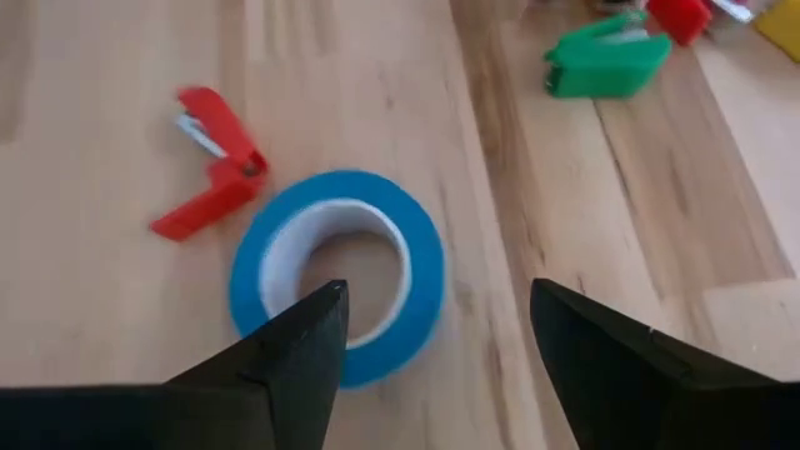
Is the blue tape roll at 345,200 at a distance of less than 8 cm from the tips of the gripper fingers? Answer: Yes
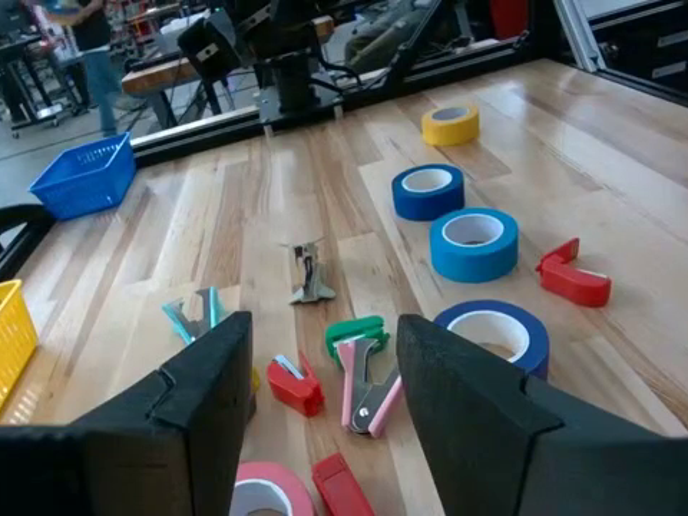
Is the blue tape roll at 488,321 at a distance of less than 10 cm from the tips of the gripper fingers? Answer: No
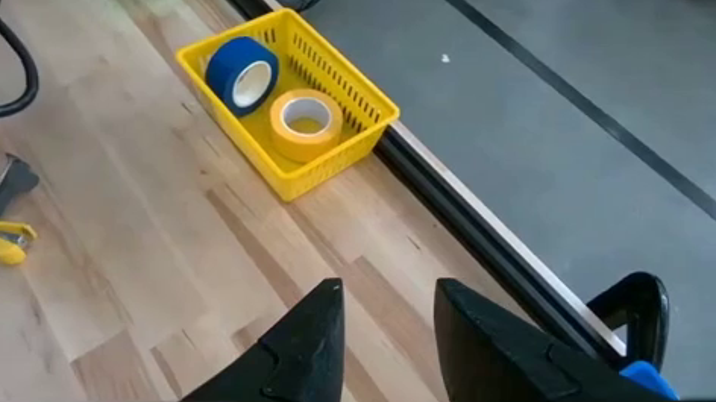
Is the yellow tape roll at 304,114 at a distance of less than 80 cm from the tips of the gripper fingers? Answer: Yes
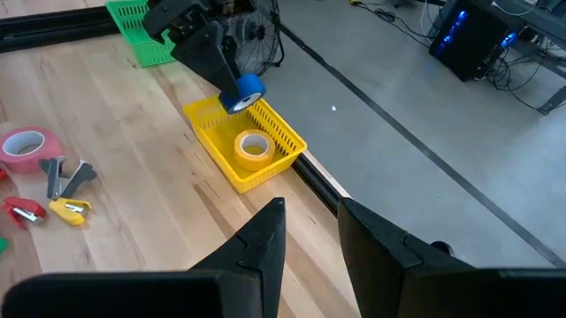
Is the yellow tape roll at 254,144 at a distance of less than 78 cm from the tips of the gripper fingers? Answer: Yes
